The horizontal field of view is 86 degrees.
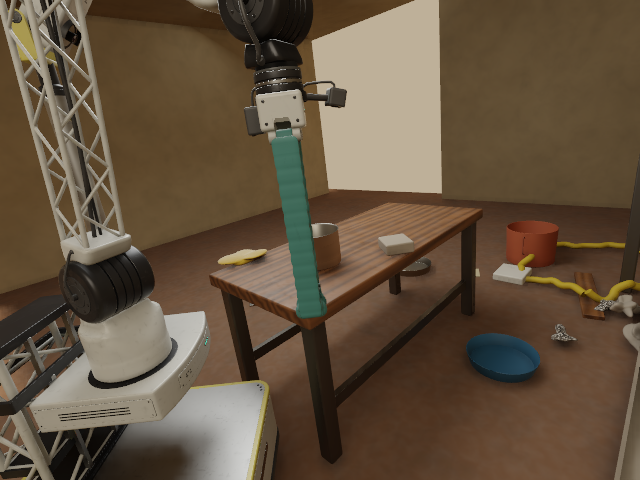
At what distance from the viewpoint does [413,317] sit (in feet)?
6.49

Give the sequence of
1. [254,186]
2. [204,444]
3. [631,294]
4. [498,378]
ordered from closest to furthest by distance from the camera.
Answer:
[204,444] → [498,378] → [631,294] → [254,186]

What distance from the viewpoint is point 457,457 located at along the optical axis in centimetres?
114.6

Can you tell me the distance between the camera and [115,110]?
366.7cm

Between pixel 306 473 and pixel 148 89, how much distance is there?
4120 millimetres

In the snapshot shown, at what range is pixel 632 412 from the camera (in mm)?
1090

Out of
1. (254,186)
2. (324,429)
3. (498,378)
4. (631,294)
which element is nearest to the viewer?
(324,429)

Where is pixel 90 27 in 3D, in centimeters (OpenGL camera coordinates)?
(-228.0, 211.1, -342.3)

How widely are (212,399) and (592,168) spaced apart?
402.5 centimetres

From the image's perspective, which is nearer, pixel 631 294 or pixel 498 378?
pixel 498 378

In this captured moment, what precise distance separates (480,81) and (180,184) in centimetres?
372.6

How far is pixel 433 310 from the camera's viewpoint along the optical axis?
162.5cm

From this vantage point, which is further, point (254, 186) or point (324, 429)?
point (254, 186)

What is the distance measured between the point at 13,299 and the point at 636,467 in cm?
413.2

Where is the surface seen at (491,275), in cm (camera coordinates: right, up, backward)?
(117.2, -24.3, -235.4)

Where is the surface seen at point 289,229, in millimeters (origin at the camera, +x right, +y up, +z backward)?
(-42, 15, -477)

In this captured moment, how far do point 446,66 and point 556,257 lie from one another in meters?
2.73

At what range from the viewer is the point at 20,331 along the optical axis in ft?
2.59

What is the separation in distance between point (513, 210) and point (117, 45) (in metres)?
4.55

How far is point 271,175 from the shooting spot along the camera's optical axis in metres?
5.21

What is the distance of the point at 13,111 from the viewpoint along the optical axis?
10.205 ft

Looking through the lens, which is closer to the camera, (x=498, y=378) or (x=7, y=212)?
(x=498, y=378)

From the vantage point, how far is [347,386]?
121.6 centimetres
